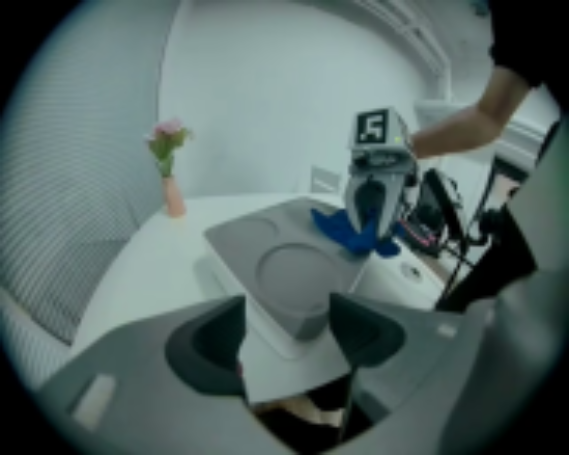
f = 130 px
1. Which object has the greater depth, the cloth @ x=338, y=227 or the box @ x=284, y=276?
cloth
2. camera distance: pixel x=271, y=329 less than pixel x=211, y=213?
yep
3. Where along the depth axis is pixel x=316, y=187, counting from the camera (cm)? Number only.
113.4
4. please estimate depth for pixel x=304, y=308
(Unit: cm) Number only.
10.0
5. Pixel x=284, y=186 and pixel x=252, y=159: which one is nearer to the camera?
pixel x=252, y=159
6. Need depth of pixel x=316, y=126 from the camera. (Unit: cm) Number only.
97.9
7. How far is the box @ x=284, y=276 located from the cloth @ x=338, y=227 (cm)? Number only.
11.8
